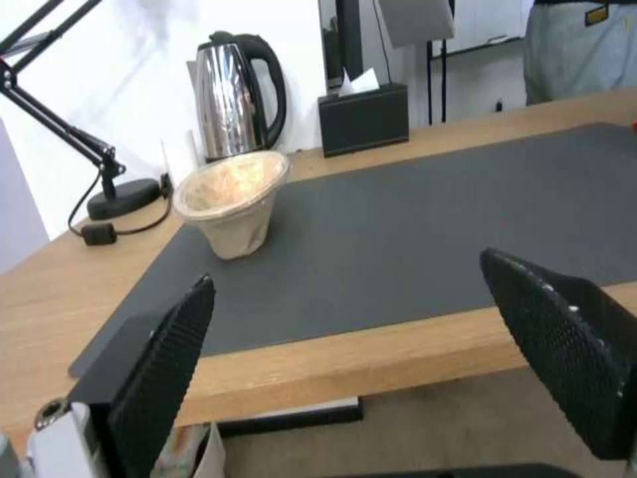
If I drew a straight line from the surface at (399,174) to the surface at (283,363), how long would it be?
0.384 meters
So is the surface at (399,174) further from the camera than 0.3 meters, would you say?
yes
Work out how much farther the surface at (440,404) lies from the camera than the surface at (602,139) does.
0.659 meters
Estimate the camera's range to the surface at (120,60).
0.783 meters
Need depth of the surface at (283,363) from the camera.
0.238 meters
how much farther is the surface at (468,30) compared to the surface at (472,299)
2.206 meters
